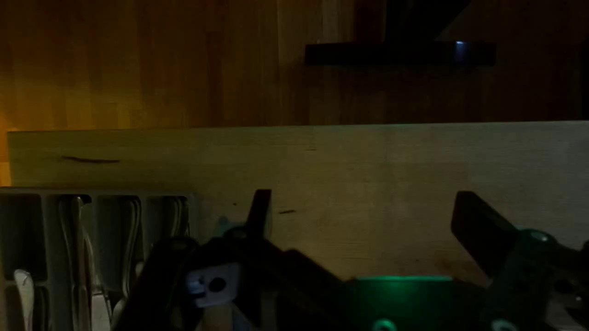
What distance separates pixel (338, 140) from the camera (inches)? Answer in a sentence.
The distance from the camera to pixel (338, 140) is 15.7 inches.
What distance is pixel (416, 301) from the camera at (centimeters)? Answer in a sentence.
Seen from the camera, pixel (416, 301) lies at a depth of 8.8 centimeters.
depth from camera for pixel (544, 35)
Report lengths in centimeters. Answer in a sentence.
Measured from the camera, pixel (544, 35) is 107.3 centimeters away.
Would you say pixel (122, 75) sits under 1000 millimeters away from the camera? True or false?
False
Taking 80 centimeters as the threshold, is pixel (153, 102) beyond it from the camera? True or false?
True
